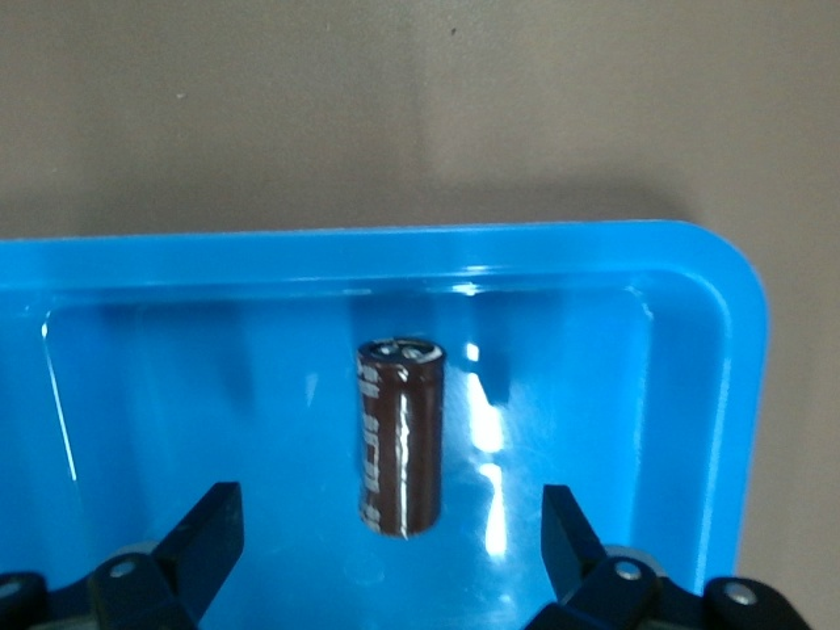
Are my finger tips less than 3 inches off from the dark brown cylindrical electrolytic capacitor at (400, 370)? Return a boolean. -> true
